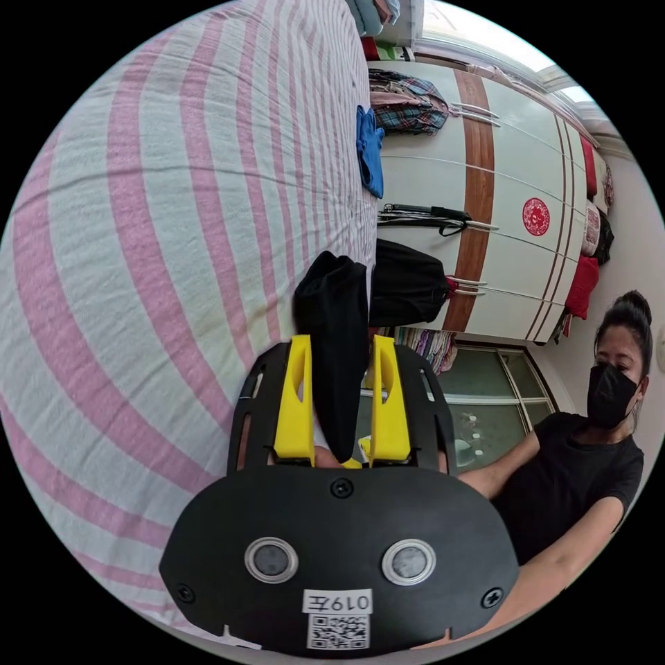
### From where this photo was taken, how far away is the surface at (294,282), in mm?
158 mm.

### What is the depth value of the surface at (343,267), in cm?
19.9 cm.

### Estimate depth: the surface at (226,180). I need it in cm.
6.6 cm.

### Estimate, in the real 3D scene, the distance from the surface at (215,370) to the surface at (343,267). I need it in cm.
16.2 cm.

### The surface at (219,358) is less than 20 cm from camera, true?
Yes.

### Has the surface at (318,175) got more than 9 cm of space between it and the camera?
Yes.

